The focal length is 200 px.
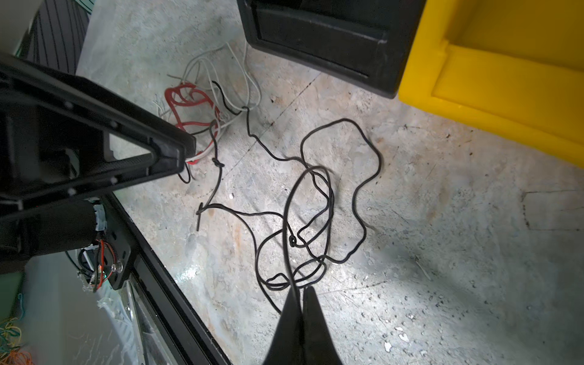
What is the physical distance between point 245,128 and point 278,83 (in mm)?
49

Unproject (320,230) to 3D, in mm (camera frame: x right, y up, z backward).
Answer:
(15, -36, -157)

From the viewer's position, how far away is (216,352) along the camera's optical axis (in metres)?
0.198

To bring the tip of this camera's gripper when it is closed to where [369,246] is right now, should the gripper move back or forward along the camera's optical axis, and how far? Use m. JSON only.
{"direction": "forward", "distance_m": 0.047}

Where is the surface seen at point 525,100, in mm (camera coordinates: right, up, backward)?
(88, 29, -80)

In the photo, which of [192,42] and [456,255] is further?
[192,42]

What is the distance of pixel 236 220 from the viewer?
0.195 m

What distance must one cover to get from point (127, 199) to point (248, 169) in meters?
0.216

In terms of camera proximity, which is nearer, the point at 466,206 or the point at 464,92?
the point at 464,92

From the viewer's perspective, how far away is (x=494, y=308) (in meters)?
0.111

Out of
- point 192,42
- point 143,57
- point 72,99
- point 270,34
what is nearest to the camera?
point 72,99

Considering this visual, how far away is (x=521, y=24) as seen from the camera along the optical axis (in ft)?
0.356

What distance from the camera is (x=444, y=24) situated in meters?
0.080

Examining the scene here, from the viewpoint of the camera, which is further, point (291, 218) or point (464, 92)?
point (291, 218)

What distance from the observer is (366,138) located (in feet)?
0.476

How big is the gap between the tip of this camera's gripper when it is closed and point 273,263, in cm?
8.5

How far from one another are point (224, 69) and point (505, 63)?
214mm

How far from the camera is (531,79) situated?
3.02 inches

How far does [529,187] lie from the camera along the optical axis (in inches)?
4.23

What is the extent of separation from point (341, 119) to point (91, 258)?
40.8 centimetres

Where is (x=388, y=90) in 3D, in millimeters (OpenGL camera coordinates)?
(47, 44, -110)

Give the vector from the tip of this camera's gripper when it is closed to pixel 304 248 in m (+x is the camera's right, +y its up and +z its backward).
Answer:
(0.004, -0.001, -0.069)

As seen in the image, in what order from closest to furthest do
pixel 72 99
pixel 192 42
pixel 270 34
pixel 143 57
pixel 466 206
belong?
pixel 72 99 < pixel 466 206 < pixel 270 34 < pixel 192 42 < pixel 143 57

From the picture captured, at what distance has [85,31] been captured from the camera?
40.4 centimetres

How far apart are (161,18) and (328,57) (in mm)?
275

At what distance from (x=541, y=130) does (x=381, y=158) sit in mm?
71

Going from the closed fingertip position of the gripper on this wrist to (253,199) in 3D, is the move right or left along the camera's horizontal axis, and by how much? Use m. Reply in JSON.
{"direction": "left", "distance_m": 0.042}
